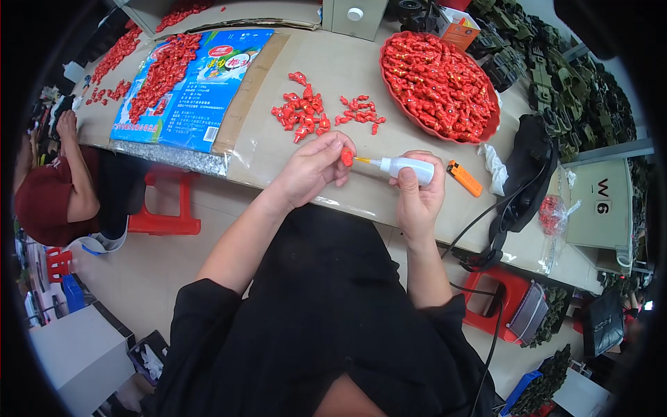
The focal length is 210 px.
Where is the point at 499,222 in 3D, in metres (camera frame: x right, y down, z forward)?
(0.294, -0.007, 0.306)

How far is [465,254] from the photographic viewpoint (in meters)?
0.39

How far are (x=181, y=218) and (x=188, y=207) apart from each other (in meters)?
0.07

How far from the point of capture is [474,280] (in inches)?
38.67

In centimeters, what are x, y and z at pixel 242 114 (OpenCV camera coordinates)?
(-15.7, -18.5, 29.1)

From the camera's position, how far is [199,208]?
1019 mm

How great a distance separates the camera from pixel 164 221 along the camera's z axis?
3.019 ft

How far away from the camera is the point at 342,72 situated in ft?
0.97

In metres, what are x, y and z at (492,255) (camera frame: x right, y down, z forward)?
(0.297, 0.056, 0.326)

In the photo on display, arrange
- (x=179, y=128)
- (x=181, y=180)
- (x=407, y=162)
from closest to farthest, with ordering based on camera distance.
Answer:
(x=407, y=162)
(x=179, y=128)
(x=181, y=180)

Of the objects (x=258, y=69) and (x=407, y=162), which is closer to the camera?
(x=407, y=162)

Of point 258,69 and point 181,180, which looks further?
point 181,180

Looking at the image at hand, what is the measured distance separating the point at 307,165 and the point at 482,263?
0.38 meters

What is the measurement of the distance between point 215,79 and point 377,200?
377 millimetres

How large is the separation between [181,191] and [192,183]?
89 millimetres

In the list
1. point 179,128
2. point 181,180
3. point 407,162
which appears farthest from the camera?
point 181,180

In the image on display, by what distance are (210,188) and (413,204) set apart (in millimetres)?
1114

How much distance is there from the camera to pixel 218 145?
0.29m

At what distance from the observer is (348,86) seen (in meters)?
0.30

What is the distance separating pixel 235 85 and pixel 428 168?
0.34 m

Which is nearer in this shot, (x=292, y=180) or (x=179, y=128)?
(x=292, y=180)

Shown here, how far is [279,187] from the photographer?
0.821 feet

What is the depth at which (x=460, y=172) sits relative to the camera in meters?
0.30
